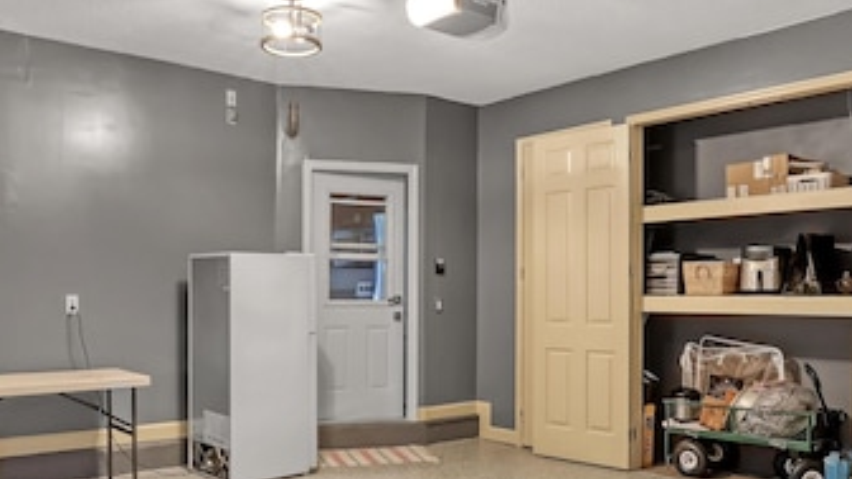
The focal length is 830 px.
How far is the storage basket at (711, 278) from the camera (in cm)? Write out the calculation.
Edge pixels: (682, 277), (739, 277)
Actual span ≈ 37.1 cm
Span in the image = 739 − 682 = 57 px
Distance = focal length × actual span / span in the image = 830 × 37.1 / 57 = 540.2 cm
